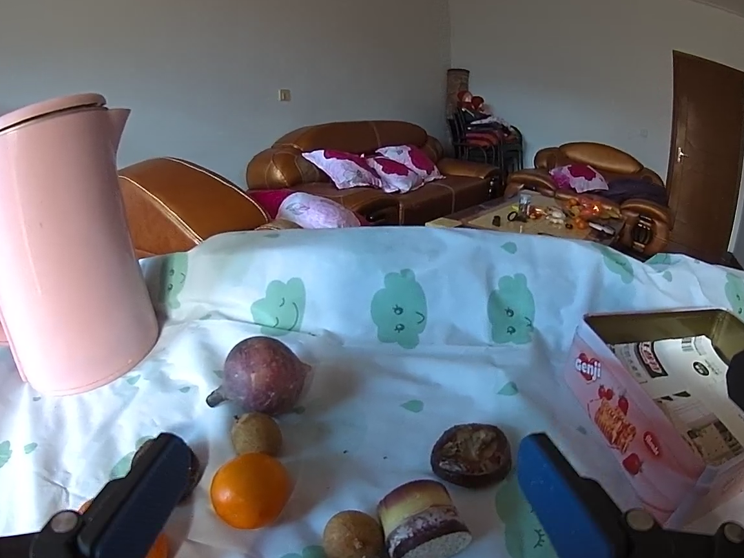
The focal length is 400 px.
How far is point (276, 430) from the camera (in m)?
0.20
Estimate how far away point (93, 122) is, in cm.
20.7
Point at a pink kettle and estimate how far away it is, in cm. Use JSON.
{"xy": [77, 321], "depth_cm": 23.8}
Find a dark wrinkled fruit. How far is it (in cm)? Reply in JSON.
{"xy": [263, 376], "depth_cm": 20.8}
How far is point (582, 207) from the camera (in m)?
1.87
